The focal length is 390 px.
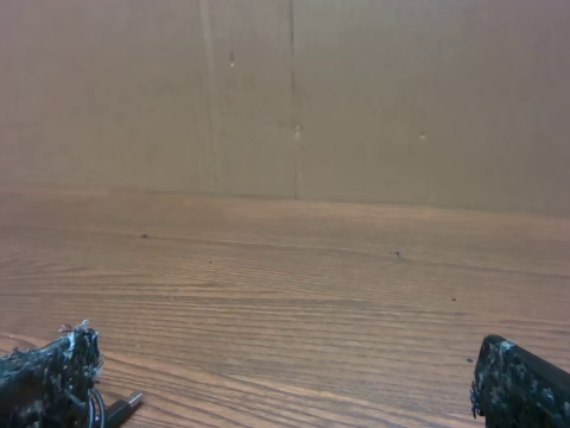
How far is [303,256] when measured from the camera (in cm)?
48.6

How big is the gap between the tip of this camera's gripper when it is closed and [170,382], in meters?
0.27

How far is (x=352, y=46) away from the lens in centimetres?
53.9

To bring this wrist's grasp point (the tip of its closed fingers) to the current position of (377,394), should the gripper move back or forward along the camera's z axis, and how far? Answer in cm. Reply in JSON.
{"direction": "forward", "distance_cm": 20.0}

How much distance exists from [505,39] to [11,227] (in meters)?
0.77

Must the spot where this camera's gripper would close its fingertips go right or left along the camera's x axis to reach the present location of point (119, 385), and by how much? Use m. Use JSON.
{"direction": "left", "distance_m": 0.138}

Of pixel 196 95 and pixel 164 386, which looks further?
pixel 196 95

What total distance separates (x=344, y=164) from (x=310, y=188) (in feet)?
0.23

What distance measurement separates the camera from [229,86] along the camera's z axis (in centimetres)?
61.0

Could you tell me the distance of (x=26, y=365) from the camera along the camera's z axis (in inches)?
2.84

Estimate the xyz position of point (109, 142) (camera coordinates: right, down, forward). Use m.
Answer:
(-0.324, -0.133, 0.716)

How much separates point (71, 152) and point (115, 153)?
0.10 metres

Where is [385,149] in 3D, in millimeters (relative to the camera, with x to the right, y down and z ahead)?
(152, -98, 582)

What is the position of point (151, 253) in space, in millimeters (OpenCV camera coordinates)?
(-177, 53, 514)

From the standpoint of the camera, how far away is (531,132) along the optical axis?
0.52 meters

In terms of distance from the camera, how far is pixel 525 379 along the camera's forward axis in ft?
0.25

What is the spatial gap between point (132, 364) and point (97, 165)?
0.51 m

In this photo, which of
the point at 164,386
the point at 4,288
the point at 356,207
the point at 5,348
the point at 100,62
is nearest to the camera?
the point at 164,386

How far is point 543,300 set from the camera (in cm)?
37.9

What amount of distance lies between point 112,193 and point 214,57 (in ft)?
1.07

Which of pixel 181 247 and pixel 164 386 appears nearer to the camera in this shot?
pixel 164 386

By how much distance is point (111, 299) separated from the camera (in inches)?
16.89

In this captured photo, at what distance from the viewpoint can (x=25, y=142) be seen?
2.533 feet

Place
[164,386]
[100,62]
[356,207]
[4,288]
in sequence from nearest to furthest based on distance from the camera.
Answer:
[164,386]
[4,288]
[356,207]
[100,62]

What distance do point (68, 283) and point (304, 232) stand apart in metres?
0.30

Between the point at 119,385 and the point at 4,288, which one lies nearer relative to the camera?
the point at 119,385

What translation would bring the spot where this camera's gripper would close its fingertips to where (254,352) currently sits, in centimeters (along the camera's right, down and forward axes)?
(-2.8, 8.9, 24.9)
